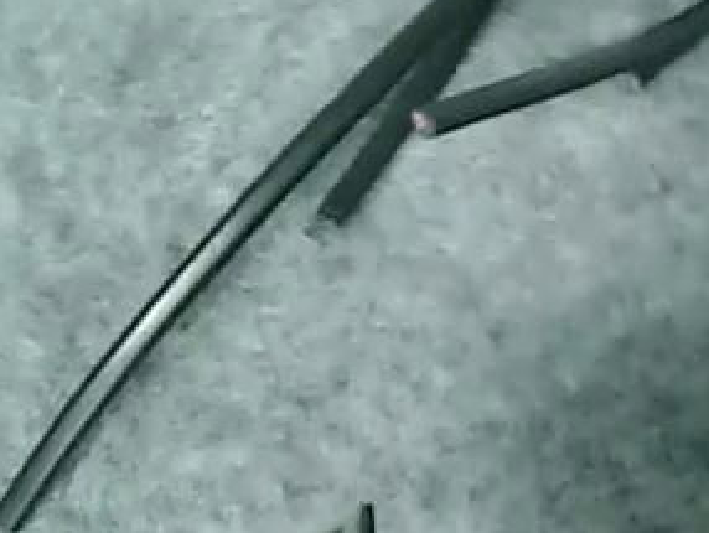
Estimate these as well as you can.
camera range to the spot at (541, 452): 0.146 meters
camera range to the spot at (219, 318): 0.157 meters
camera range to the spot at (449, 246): 0.153 meters
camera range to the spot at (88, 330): 0.160 meters
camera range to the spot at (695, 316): 0.145 meters
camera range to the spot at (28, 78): 0.167 meters
